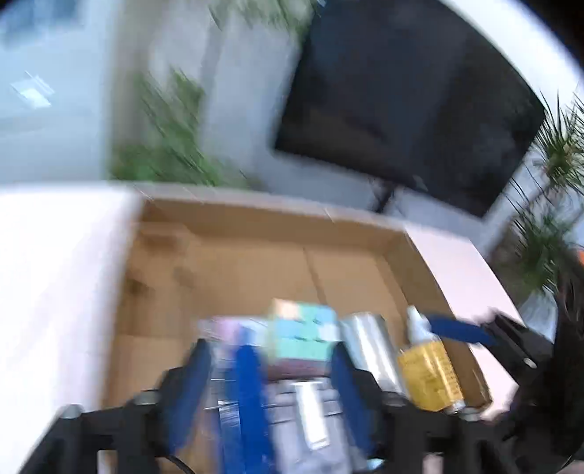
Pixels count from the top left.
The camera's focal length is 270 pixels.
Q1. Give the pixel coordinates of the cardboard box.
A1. 267,229

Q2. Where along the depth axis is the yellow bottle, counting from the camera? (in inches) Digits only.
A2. 9.5

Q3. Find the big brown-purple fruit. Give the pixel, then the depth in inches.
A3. Not in view.

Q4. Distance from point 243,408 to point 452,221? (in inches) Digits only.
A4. 59.3

